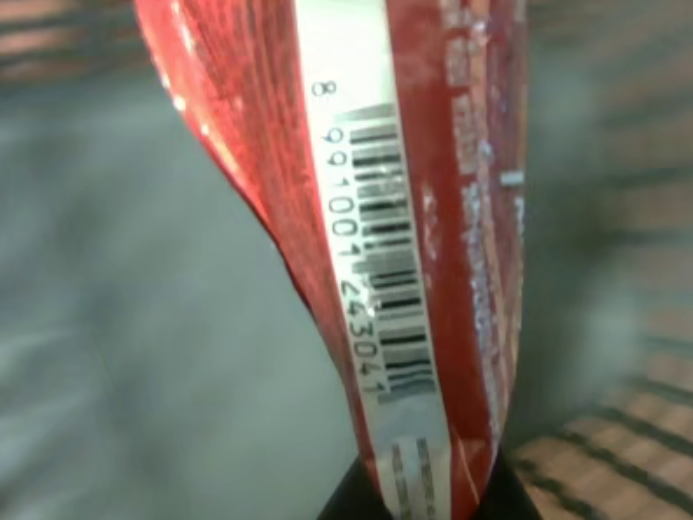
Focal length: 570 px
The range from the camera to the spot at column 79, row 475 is 10 in.
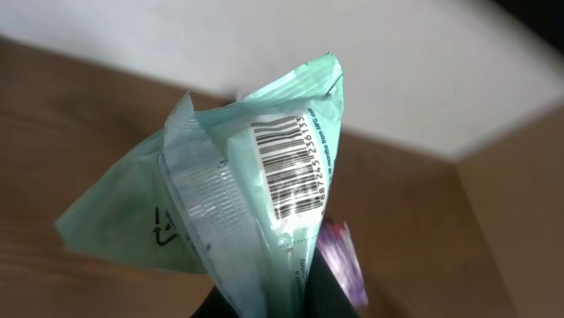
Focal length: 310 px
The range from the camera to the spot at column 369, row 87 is 26 in.
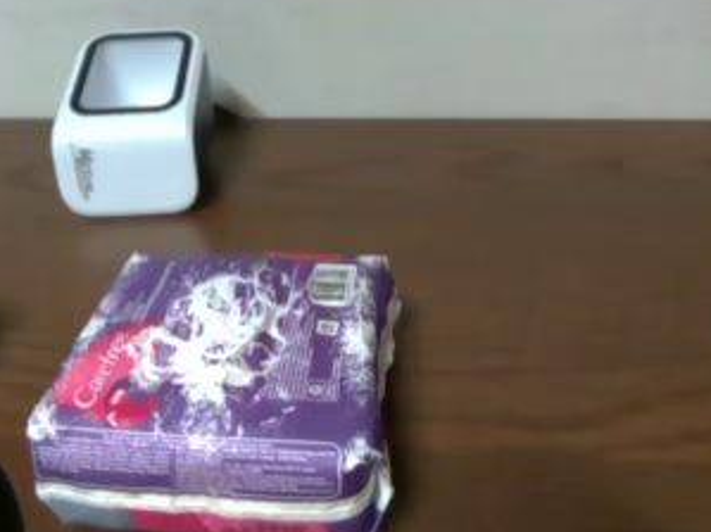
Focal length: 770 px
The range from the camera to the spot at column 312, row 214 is 19 in.
